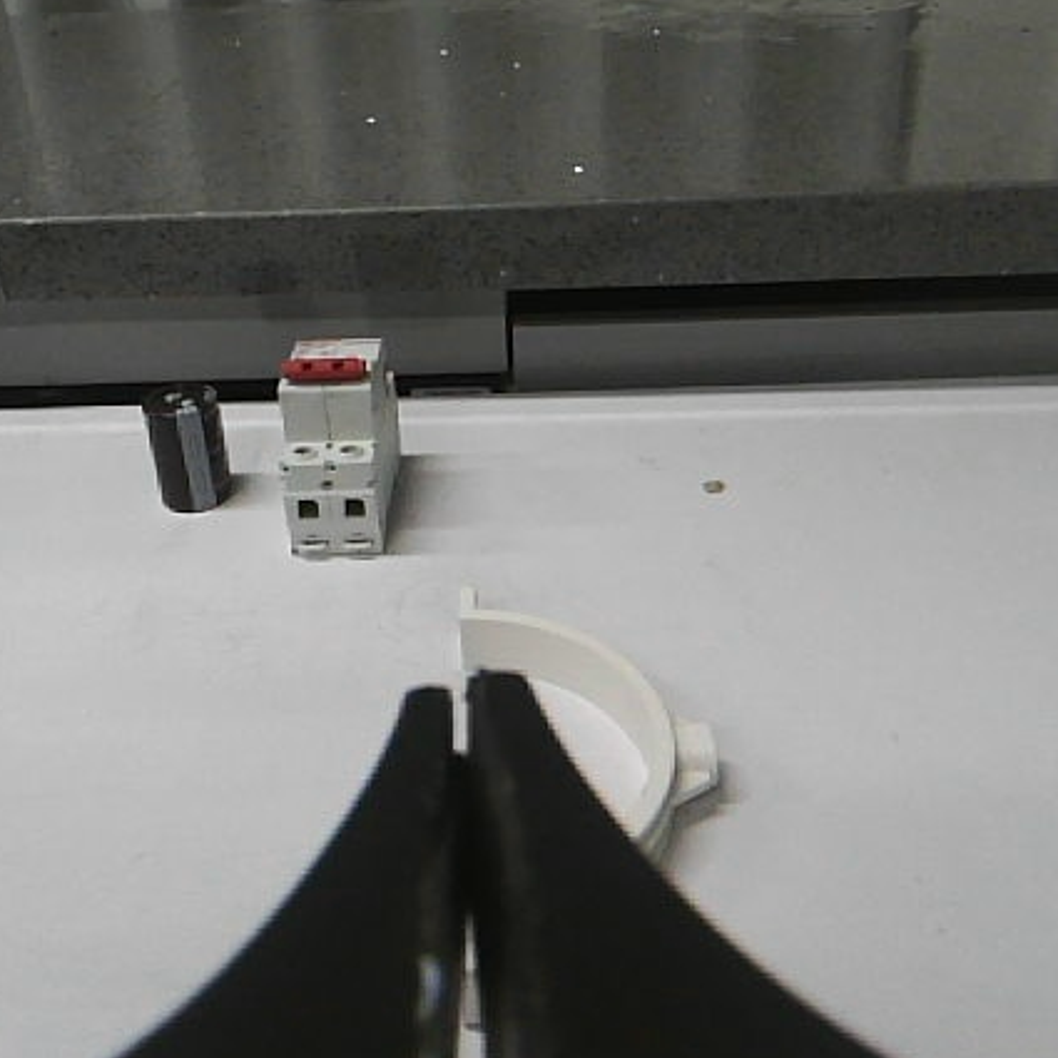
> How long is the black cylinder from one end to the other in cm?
5.1 cm
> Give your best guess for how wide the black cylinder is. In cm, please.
2.8 cm
